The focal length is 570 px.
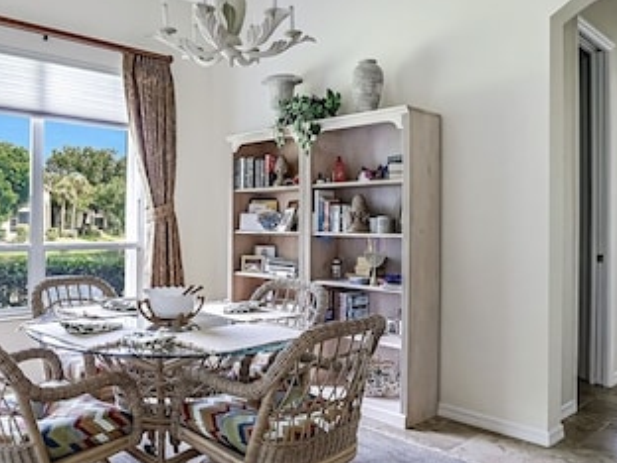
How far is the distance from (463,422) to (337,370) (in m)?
1.97

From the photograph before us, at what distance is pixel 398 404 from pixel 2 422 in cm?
255

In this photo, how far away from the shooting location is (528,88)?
3497mm

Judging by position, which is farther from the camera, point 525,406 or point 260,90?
point 260,90

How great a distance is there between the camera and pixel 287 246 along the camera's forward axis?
4.69m

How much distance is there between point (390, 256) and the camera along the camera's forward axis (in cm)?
414

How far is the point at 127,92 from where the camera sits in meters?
4.38

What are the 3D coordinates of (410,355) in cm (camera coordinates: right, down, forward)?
(57, 74, 361)

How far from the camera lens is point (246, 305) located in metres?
3.17

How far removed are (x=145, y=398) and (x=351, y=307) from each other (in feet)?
6.23

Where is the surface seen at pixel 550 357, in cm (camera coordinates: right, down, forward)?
(129, 69, 350)

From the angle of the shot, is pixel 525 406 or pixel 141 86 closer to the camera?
pixel 525 406

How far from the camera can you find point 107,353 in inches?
79.4

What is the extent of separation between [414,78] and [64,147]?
2.60 metres

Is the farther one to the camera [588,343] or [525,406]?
[588,343]

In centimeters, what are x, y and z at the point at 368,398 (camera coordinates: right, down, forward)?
(36, 109, 389)

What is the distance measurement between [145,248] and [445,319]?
2362 millimetres

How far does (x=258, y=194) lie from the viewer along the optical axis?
4.78 m

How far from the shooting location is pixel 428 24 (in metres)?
3.89

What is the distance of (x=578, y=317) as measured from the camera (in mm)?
4673

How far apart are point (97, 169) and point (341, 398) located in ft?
10.2
